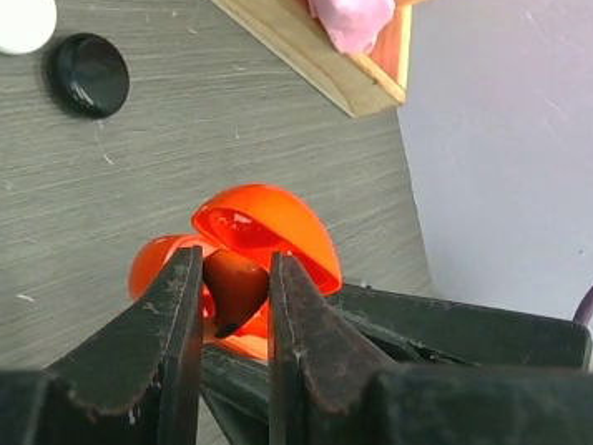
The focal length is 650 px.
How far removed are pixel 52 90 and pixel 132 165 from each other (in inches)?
2.61

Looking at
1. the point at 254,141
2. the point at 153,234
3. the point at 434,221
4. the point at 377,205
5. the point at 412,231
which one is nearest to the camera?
the point at 153,234

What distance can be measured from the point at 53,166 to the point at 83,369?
288 millimetres

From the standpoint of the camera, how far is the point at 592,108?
61.8 centimetres

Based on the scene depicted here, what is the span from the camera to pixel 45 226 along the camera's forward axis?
1.103ft

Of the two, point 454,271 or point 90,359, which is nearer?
point 90,359

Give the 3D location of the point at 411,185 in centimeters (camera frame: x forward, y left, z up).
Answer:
(68.4, -11.7, 3.9)

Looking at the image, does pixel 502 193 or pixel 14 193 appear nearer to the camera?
pixel 14 193

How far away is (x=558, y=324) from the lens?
20.2 centimetres

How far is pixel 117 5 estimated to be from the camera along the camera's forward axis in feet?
1.284

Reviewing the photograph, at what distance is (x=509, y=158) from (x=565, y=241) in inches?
3.81

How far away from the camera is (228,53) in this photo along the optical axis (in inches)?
18.60

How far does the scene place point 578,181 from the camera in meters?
0.638

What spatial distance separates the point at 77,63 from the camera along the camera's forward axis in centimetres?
34.0

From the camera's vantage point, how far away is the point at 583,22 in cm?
60.4

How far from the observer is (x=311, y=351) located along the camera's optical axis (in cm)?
9.0

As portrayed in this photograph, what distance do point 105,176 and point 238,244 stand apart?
0.758ft

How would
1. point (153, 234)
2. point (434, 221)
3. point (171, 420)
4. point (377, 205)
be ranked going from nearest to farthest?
point (171, 420), point (153, 234), point (377, 205), point (434, 221)

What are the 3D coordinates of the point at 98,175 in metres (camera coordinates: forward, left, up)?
(0.367, 0.114, 0.027)

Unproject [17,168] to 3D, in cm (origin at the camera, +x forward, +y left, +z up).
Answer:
(32.6, 14.5, 2.8)

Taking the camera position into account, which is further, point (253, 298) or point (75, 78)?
point (75, 78)

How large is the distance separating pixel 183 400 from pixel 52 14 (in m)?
0.302

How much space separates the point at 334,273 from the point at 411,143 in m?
0.564
